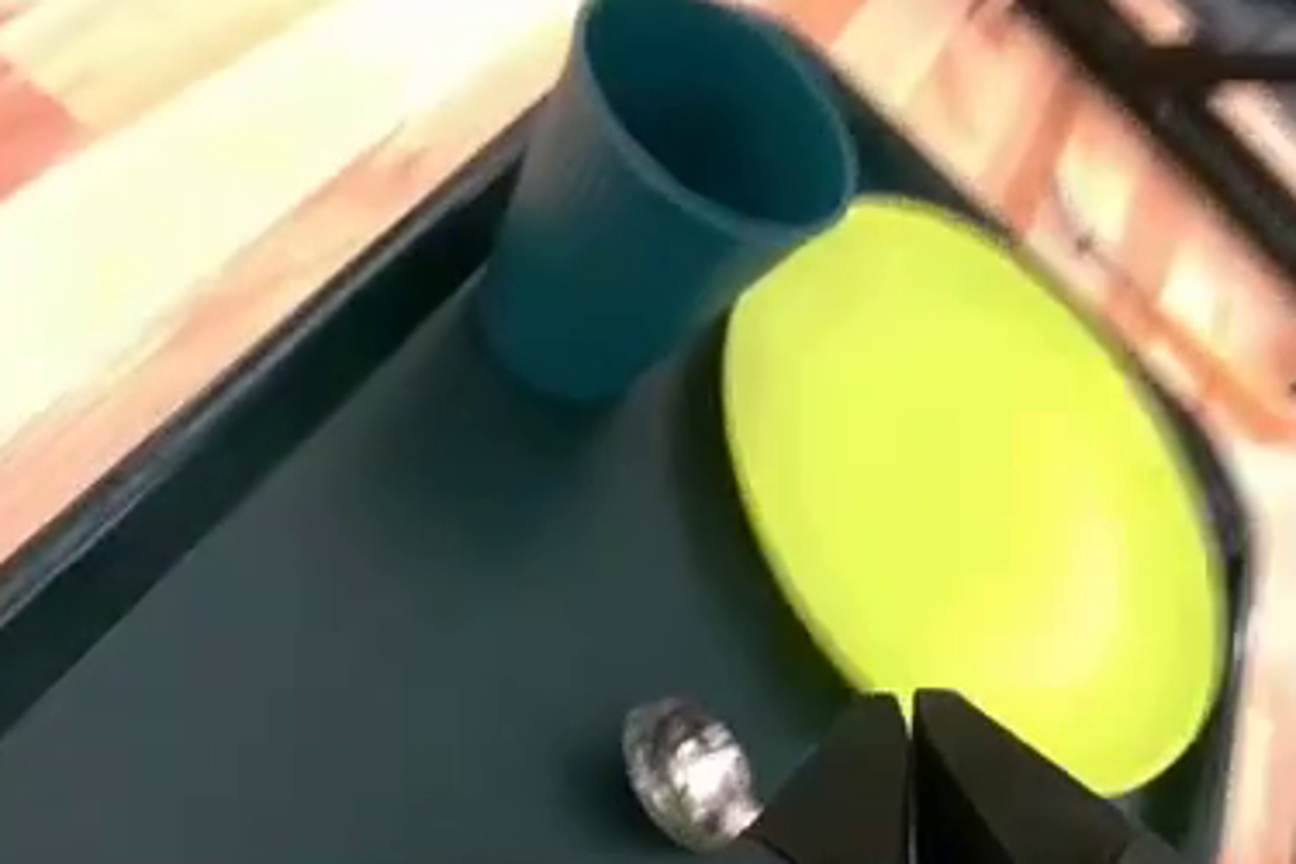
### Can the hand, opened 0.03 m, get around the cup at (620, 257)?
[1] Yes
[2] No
[2]

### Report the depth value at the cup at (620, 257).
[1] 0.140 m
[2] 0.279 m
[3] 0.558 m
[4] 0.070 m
[2]

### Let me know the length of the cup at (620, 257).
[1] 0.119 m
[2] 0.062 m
[1]

